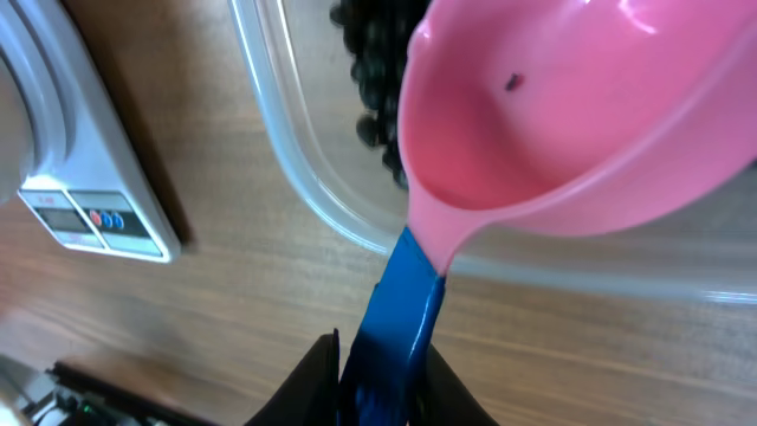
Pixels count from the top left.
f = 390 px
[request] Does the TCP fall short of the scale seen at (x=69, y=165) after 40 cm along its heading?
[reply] No
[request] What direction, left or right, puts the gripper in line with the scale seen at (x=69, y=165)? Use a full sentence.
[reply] To center on the scale seen at (x=69, y=165), the arm must translate left.
